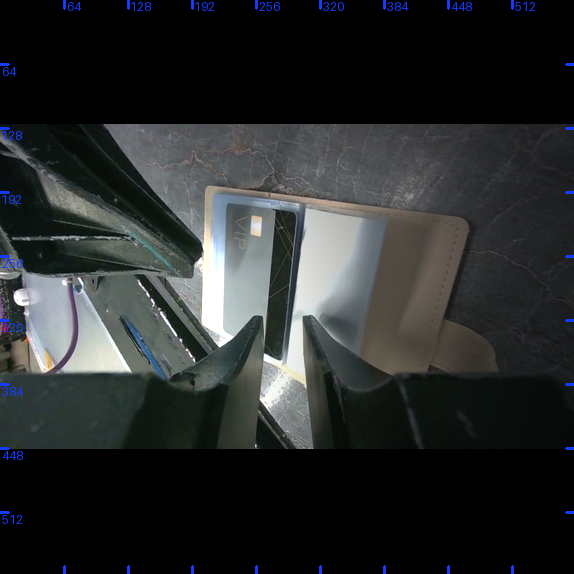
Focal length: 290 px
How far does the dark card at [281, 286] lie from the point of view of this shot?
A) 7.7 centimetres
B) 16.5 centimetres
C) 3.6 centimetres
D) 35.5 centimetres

B

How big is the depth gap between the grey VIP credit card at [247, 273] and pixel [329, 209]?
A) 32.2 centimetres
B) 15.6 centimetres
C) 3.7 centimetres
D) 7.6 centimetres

C

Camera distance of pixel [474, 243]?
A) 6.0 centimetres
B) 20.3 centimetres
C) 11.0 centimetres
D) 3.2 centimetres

C

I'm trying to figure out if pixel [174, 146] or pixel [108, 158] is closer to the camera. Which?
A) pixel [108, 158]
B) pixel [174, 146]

A

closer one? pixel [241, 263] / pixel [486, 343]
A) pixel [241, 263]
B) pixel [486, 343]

B

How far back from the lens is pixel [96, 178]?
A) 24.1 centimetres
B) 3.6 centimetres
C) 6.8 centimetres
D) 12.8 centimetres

D

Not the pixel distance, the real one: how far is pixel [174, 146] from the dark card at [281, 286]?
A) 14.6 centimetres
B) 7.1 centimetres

A

